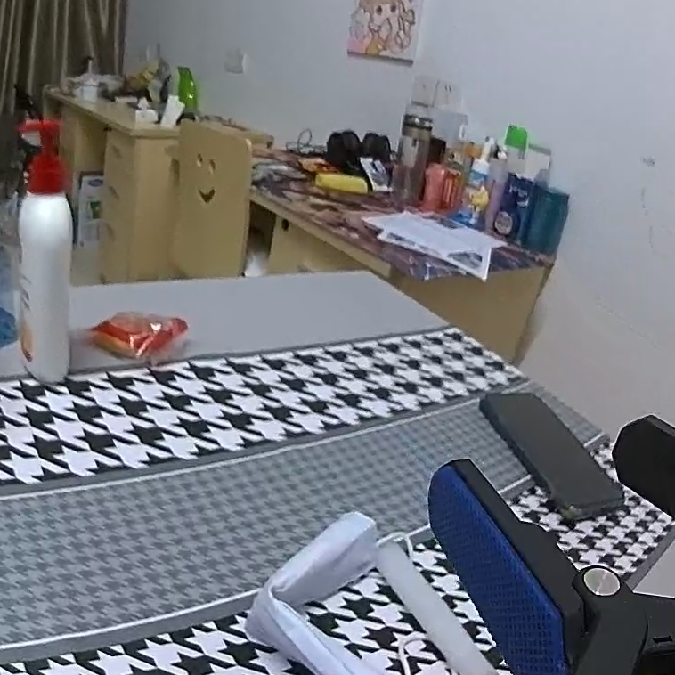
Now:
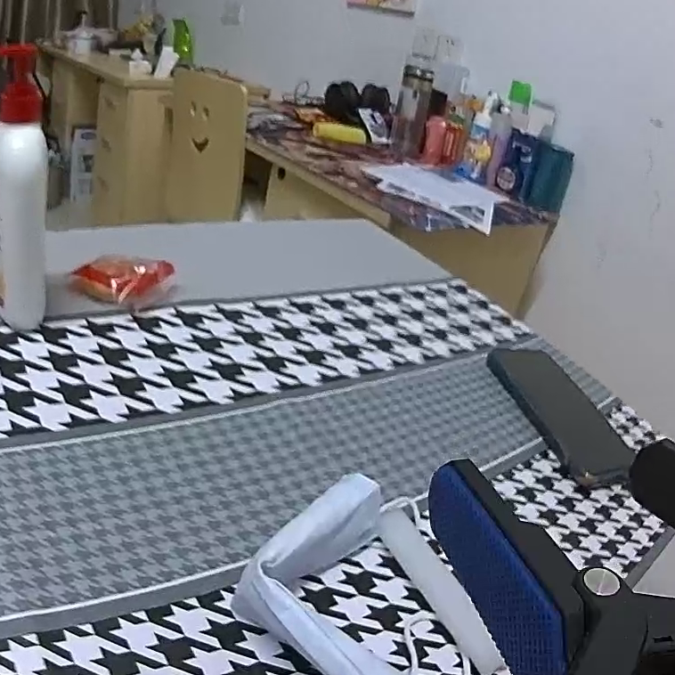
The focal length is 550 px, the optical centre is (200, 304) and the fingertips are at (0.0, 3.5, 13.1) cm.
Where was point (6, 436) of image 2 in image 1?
[39, 481]
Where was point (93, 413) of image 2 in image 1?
[116, 460]
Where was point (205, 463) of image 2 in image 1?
[219, 504]
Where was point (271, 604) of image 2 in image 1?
[281, 624]
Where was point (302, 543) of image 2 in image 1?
[307, 571]
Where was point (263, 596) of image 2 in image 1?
[274, 617]
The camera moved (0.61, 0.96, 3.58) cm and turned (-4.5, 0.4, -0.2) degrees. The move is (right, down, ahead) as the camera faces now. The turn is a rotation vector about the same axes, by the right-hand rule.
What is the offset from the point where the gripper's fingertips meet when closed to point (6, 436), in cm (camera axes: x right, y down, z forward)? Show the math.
Match in image 1: (39, 481)
Lens distortion: significant, but it mostly cancels in the depth
Without the rotation = (39, 481) rotated by (4.5, -0.4, 0.2) degrees = (38, 434)
Disparity in x = 38 - 6 = 32 px
Pixels from centre = 38 - 200 = -162 px
Depth = (focal length * move right - pixels from centre * move ahead) / disparity = (550 * 0.61 - (-162) * 3.58) / 32 = (335.5 - (-579.96)) / 32 = 915.46 / 32 = 28.6 cm
Right of the camera ~ -10.8 cm
Down from the camera ~ 7.4 cm
Offset = (right, down, depth) - fingertips = (-10.8, 7.4, 28.6) - (0.0, 3.5, 13.1) = (-10.8, 3.9, 15.5) cm
Between the fingers? no
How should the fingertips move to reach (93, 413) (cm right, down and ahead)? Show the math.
Match in image 1: (116, 460)
Lens distortion: small
Without the rotation = (116, 460) rotated by (4.5, -0.4, 0.2) degrees = (113, 414)
Disparity in x = 113 - 93 = 20 px
Pixels from centre = 113 - 200 = -87 px
Depth = (focal length * move right - pixels from centre * move ahead) / disparity = (550 * 0.61 - (-87) * 3.58) / 20 = (335.5 - (-311.46)) / 20 = 646.96 / 20 = 32.3 cm
Right of the camera ~ -6.5 cm
Down from the camera ~ 6.6 cm
Offset = (right, down, depth) - fingertips = (-6.5, 6.6, 32.3) - (0.0, 3.5, 13.1) = (-6.5, 3.1, 19.2) cm
Between the fingers? no
